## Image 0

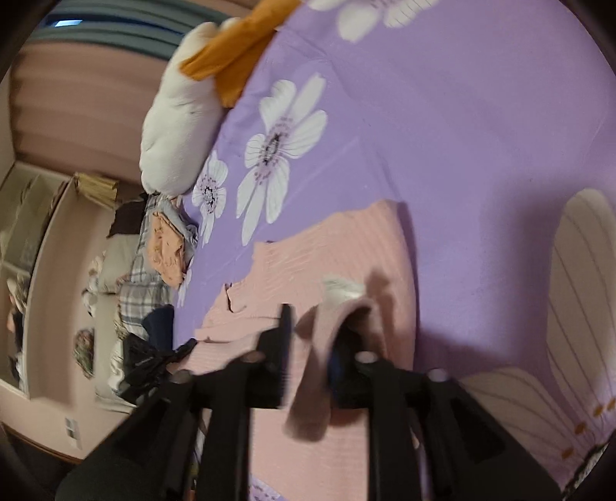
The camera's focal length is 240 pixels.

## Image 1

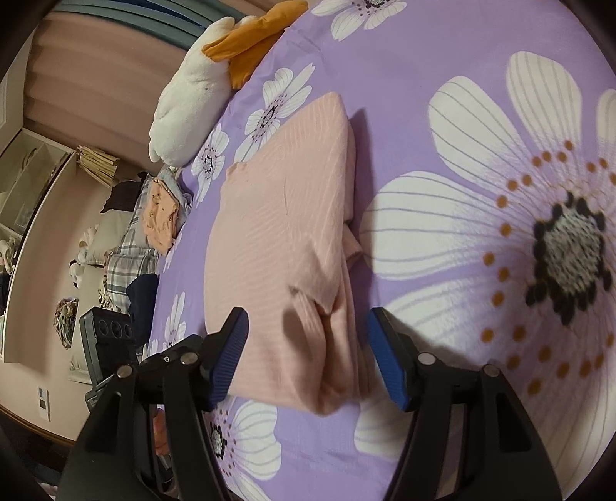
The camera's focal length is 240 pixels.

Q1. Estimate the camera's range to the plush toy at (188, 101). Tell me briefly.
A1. About 453 millimetres.

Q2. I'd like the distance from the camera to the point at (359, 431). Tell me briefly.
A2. Around 97 millimetres.

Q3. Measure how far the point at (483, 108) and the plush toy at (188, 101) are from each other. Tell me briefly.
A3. Just about 623 millimetres.

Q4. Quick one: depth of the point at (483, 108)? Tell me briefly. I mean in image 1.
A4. Approximately 92 millimetres.

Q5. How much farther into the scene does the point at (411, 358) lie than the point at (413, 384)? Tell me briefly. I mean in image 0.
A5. The gap is 33 millimetres.

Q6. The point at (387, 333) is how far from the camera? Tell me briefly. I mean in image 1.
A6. Approximately 91 millimetres.

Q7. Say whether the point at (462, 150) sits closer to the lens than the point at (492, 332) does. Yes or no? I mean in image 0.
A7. No

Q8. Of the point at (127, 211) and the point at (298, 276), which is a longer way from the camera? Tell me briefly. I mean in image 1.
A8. The point at (127, 211) sits farther back.

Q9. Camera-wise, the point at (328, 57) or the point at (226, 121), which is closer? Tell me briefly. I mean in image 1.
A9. Looks like the point at (328, 57).

